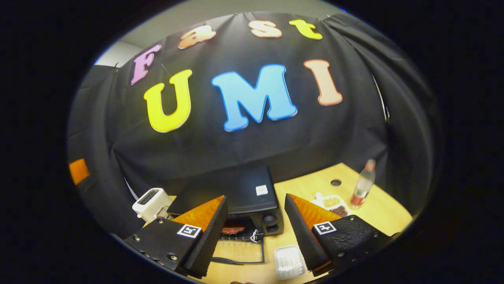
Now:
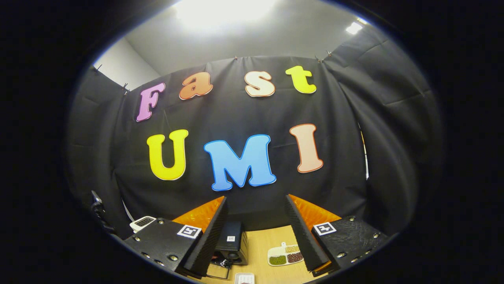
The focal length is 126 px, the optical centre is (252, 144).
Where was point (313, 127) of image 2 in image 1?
[327, 63]
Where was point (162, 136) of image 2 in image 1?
[161, 84]
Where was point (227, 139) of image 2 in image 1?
[238, 70]
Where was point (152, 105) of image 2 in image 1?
[147, 64]
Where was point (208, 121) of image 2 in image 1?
[214, 58]
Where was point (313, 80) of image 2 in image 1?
[317, 31]
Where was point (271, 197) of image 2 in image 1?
[294, 135]
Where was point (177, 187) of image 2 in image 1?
[182, 139]
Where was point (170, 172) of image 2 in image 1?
[172, 119]
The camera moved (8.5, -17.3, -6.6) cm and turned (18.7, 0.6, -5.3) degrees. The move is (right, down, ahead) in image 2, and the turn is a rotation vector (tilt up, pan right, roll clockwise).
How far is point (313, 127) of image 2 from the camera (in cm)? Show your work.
Same point in image 1: (327, 63)
Lens distortion: too large to triangulate
Estimated depth ≈ 64.7 cm
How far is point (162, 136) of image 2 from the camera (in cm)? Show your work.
Same point in image 1: (161, 84)
Lens distortion: too large to triangulate
Estimated depth ≈ 58.7 cm
